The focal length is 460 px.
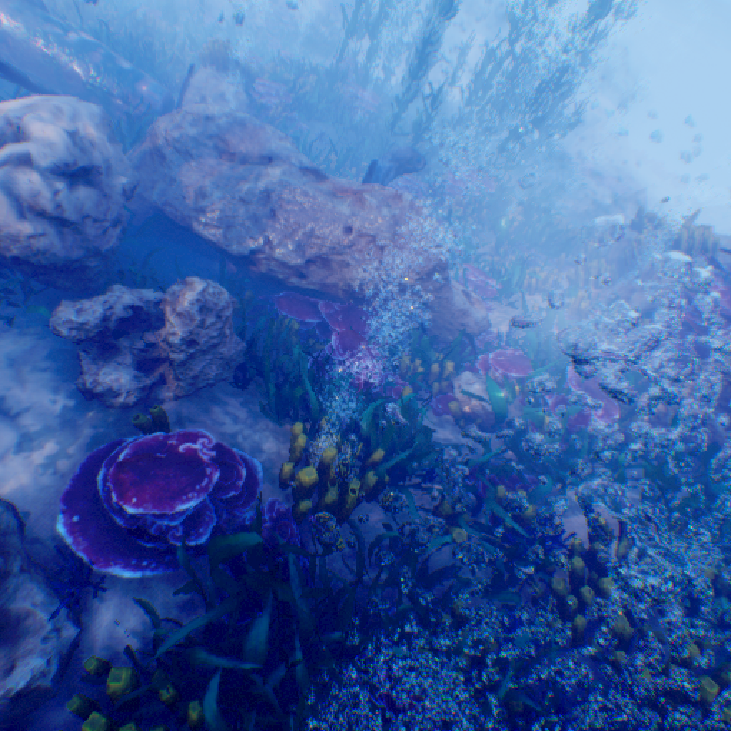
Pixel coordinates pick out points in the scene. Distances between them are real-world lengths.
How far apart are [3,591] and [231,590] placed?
1.82m

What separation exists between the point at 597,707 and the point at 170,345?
17.4ft

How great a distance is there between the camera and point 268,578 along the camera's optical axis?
376 cm

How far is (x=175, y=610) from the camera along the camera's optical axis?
4.14m

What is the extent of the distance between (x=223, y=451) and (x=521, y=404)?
462 cm

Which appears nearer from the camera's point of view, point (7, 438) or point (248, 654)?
point (248, 654)

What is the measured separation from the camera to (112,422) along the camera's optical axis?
208 inches

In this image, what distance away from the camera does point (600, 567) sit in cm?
487

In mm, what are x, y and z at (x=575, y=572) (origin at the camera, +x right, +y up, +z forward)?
(2089, -2069, 4781)

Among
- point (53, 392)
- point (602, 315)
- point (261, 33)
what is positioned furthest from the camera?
point (261, 33)

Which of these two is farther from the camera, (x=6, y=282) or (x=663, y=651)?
(x=6, y=282)

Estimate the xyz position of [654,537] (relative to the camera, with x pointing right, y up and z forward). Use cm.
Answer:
(311, -185, 521)

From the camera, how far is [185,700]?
11.9ft

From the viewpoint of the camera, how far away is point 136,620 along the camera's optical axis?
4.02 meters

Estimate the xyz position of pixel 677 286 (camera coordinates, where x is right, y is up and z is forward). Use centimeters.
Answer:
(593, 152, 912)

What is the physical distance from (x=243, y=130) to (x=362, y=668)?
8.28 metres

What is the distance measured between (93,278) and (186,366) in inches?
89.3

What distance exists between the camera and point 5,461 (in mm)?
4746

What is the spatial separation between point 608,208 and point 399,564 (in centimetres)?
2072

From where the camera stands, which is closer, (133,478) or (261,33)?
(133,478)

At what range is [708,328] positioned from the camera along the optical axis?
741 centimetres

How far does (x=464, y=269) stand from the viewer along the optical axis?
38.2 ft

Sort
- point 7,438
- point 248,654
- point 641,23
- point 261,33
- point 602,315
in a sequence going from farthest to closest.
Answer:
point 641,23
point 261,33
point 602,315
point 7,438
point 248,654
